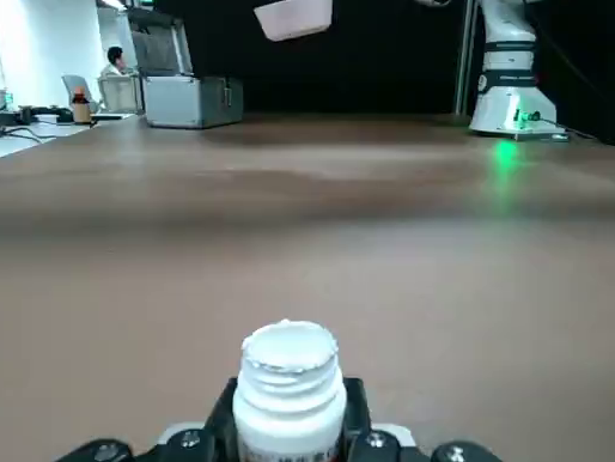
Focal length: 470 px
Seen from the camera, which is farther off, the vitamin bottle at pixel 290,424 or the spot at 367,28?
Looks like the spot at 367,28.
closer one? the spot at 501,345 / the spot at 183,199
It looks like the spot at 501,345 is nearer.
distance the vitamin bottle at pixel 290,424 and the spot at 499,165
Best guess: 681 millimeters.
Of the spot at 499,165 and the spot at 424,369, is the latter farther from the camera? Return a boolean.
False
